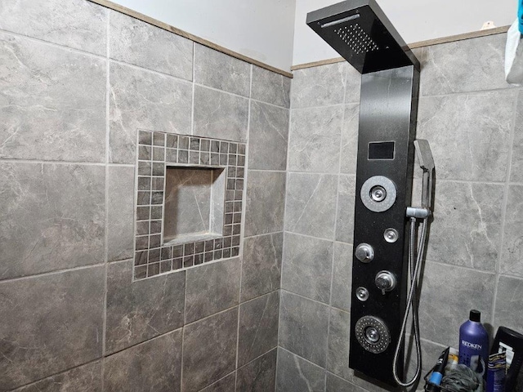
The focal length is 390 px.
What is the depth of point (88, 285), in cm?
120.8
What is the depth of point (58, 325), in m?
1.156
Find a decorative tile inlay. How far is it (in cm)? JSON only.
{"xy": [154, 200], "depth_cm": 133.7}
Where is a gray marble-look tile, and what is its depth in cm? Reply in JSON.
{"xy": [144, 108], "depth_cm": 128.3}
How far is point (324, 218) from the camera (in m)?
1.709
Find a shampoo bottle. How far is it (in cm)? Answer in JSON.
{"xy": [474, 344], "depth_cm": 124.3}
